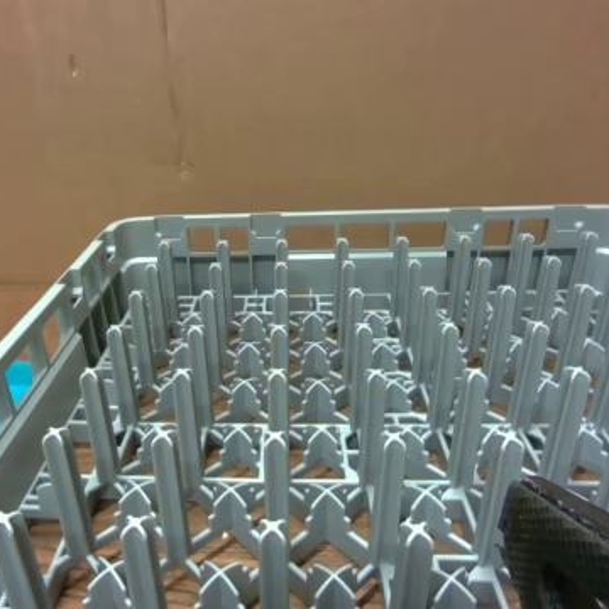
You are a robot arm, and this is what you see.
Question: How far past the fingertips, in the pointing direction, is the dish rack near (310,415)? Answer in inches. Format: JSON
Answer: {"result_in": 9.8}

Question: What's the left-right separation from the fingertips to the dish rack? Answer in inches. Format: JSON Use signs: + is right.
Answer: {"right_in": 1.8}

